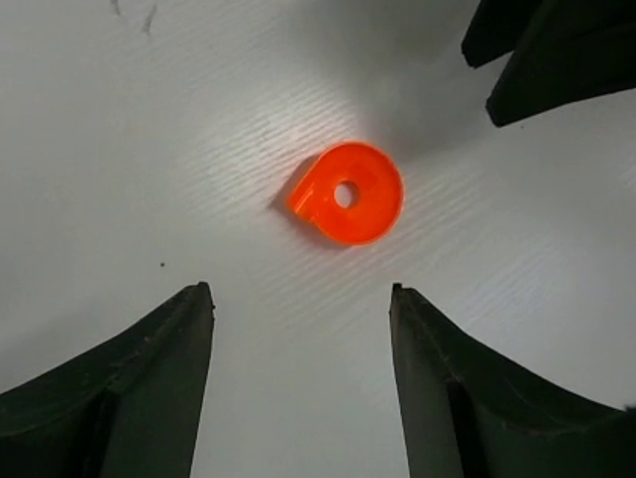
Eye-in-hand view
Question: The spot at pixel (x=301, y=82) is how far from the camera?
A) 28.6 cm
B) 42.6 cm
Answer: A

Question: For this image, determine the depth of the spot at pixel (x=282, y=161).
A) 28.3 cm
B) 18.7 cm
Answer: A

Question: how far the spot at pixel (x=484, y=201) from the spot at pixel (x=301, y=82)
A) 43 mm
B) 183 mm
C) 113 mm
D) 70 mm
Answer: C

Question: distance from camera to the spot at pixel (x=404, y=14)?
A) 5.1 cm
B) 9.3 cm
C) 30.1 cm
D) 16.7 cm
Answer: C

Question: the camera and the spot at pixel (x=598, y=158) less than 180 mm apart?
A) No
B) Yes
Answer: A

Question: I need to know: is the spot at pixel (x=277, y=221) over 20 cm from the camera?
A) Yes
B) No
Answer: A

